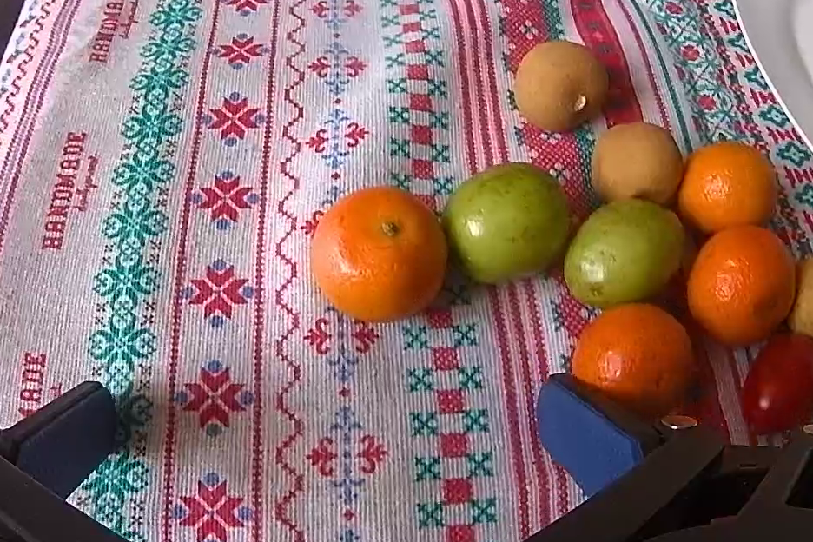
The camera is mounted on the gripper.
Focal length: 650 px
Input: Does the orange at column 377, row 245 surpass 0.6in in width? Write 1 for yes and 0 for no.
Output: 1
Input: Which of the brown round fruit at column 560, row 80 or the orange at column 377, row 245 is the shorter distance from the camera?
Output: The orange is the nearer one.
